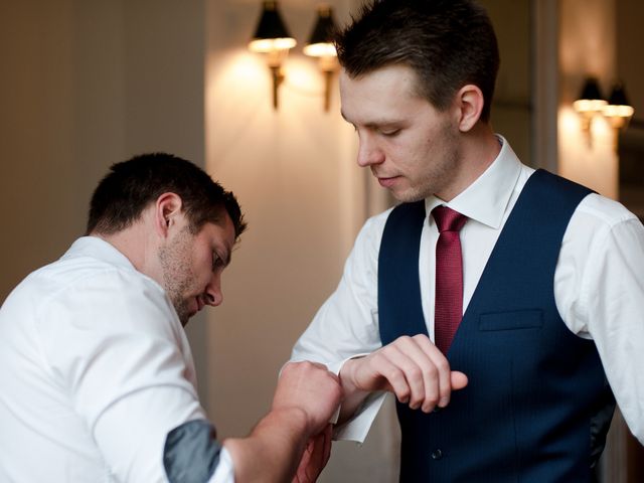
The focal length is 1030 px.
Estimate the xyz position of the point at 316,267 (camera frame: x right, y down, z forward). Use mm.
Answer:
(-24, 112, 4480)

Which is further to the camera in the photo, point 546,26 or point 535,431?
point 546,26

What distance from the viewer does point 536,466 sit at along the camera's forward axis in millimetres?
1737

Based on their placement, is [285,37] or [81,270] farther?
[285,37]

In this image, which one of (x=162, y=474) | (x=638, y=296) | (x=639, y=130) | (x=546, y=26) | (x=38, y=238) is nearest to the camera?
(x=162, y=474)

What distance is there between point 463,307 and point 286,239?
2566mm

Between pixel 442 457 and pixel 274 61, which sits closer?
pixel 442 457

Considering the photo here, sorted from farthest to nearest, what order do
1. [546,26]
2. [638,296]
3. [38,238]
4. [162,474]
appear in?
[546,26], [38,238], [638,296], [162,474]

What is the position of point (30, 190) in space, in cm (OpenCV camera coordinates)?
(-114, -20, 403)

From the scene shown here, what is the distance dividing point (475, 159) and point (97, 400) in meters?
0.90

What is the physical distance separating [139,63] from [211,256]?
258cm

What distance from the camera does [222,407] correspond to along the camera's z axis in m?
4.08

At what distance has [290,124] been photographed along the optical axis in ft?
14.2

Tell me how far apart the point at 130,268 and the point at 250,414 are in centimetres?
267

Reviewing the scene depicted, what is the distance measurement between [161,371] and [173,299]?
49 cm

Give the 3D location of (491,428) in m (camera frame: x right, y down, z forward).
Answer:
(0.29, 0.32, 1.76)

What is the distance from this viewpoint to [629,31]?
721cm

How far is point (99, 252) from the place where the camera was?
5.46 ft

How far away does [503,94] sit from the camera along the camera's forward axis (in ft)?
18.5

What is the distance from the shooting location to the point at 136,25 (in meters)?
4.25

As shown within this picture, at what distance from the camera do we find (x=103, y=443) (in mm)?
1280

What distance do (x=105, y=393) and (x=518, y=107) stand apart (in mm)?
4811

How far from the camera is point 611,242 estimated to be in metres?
1.69
